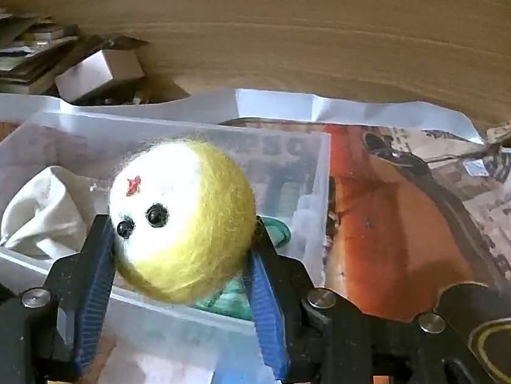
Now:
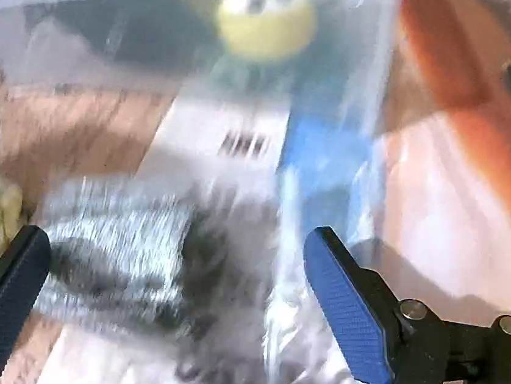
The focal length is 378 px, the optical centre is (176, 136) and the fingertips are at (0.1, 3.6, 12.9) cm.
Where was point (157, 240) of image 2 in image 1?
out of view
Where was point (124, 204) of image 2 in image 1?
out of view
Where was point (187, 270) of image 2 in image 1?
out of view
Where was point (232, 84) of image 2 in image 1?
[163, 338]
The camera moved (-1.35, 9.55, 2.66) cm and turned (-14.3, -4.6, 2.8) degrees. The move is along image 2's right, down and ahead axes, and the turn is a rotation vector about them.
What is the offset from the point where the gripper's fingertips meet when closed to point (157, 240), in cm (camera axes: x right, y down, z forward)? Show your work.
Same point in image 1: out of view, so can't triangulate
Estimated depth ~ 11.5 cm
Right of the camera = (x - centre x) * depth / focal length = (157 - 176) * 11.5 / 378 = -0.6 cm
Down from the camera = (y - centre y) * depth / focal length = (240 - 136) * 11.5 / 378 = 3.2 cm
From the fingertips = (right, down, depth) - fingertips = (-0.6, 3.2, 11.5) - (0.1, 3.6, 12.9) = (-0.7, -0.4, -1.4) cm
Would closing now pinch that exact spot? yes
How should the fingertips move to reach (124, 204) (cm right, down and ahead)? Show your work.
Same point in image 1: out of view, so can't triangulate
Estimated depth ~ 12.7 cm
Right of the camera = (x - centre x) * depth / focal length = (124 - 176) * 12.7 / 378 = -1.7 cm
Down from the camera = (y - centre y) * depth / focal length = (204 - 136) * 12.7 / 378 = 2.3 cm
From the fingertips = (right, down, depth) - fingertips = (-1.7, 2.3, 12.7) - (0.1, 3.6, 12.9) = (-1.8, -1.3, -0.2) cm
Would closing now pinch that exact spot? maybe
